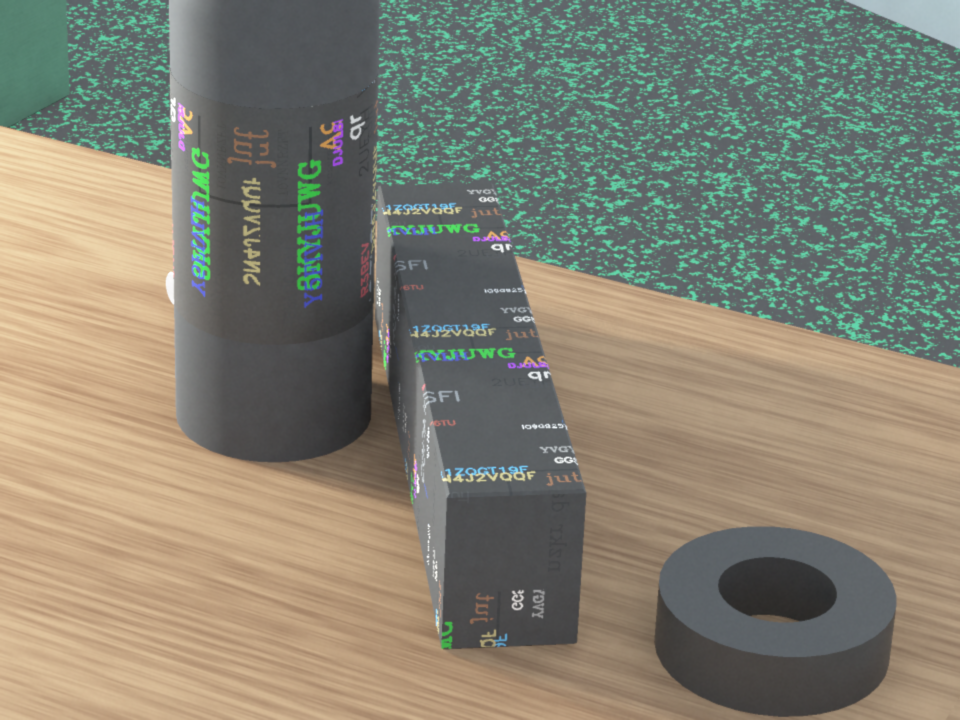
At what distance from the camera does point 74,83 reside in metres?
4.285

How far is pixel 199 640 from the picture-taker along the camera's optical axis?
783 mm

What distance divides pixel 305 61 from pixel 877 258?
3.119 m

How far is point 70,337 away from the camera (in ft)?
3.053

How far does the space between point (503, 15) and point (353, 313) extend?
376.0cm

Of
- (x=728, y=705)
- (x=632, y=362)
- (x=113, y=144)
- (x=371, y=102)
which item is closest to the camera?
(x=728, y=705)

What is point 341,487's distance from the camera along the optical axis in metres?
0.856

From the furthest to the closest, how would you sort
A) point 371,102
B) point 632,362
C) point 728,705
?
1. point 632,362
2. point 371,102
3. point 728,705

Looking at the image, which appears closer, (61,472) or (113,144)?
(61,472)

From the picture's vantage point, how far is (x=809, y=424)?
89.8cm

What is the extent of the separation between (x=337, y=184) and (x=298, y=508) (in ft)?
0.312

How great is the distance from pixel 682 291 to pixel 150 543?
2.966m

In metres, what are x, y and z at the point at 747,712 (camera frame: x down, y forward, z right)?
(0.093, 0.763, 0.070)

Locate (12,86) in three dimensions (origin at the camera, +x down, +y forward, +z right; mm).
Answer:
(-387, 4114, -662)

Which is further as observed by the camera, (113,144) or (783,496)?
(113,144)

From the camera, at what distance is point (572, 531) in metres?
0.770

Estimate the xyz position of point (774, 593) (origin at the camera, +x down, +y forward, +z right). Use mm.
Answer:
(64, 800, 81)

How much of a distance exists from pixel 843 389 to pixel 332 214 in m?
0.186

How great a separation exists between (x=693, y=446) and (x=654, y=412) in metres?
0.023

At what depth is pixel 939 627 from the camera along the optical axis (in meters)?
0.802

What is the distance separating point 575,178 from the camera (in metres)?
4.057

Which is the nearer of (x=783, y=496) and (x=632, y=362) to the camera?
(x=783, y=496)

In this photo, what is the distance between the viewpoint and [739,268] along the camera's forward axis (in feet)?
12.568
